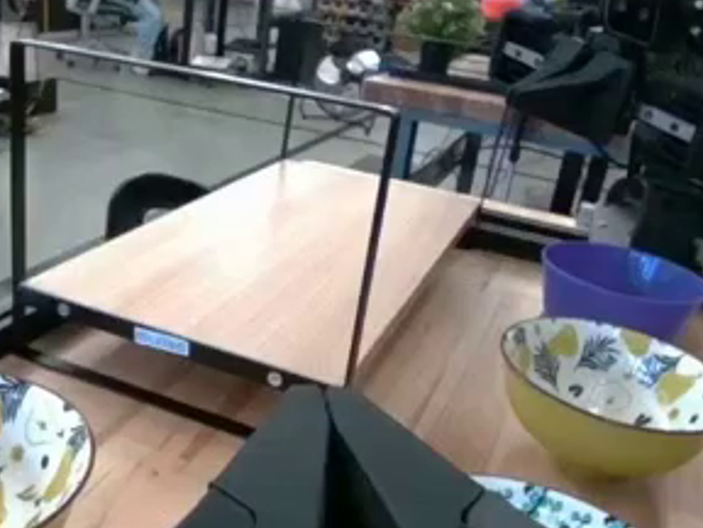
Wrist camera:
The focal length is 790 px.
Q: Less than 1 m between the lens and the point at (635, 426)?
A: yes
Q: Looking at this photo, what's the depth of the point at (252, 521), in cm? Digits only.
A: 6.6
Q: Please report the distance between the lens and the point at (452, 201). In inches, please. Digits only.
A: 29.3
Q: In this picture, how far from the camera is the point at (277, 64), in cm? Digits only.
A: 455.3
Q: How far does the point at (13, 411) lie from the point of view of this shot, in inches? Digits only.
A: 12.2
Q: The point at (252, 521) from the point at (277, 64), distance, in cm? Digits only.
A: 465.4
